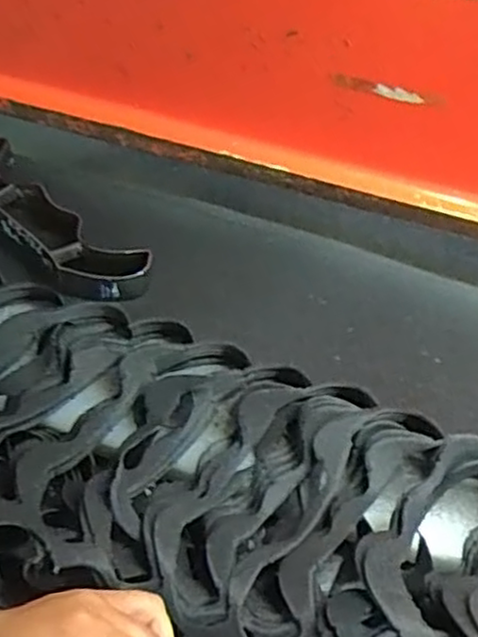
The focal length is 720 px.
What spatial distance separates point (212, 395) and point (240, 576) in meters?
0.15

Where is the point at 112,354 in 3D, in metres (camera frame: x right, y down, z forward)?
(-0.108, 0.031, 0.616)

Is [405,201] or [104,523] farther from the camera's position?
[405,201]

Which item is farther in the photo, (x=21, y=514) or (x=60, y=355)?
(x=60, y=355)

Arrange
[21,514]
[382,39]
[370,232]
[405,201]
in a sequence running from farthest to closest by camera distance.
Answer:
[370,232], [405,201], [382,39], [21,514]

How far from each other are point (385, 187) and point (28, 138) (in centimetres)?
34.8

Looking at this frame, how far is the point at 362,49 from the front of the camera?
0.59 m

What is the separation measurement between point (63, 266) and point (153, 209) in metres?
0.13

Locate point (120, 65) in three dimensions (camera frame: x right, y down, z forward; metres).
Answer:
(-0.108, -0.229, 0.660)

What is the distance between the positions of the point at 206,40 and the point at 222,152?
99 mm

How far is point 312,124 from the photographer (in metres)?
0.65

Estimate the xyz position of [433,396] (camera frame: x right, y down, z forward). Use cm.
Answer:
(16.3, 6.5, 60.1)

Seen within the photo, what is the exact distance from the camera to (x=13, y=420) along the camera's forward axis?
0.54 m

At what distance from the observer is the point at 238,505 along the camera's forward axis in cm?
55.0

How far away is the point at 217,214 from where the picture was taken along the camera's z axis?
27.90 inches

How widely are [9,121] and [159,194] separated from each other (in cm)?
15.9

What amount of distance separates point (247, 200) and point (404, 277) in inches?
6.76

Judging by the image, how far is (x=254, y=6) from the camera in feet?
1.95

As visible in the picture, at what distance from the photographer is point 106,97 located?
68.3 centimetres

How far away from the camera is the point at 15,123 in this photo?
70.5 centimetres

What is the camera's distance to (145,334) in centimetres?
62.3

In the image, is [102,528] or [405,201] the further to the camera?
[405,201]

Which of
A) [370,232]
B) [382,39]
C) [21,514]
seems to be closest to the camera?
[21,514]
